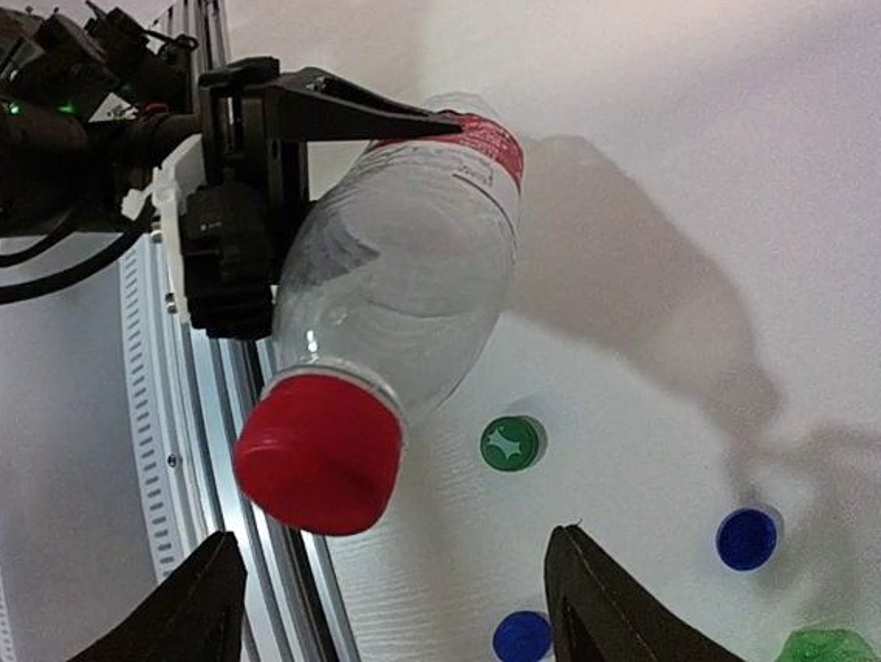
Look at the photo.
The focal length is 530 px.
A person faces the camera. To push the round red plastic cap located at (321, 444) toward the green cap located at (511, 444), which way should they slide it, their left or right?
left

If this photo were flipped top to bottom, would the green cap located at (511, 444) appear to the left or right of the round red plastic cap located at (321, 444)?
right

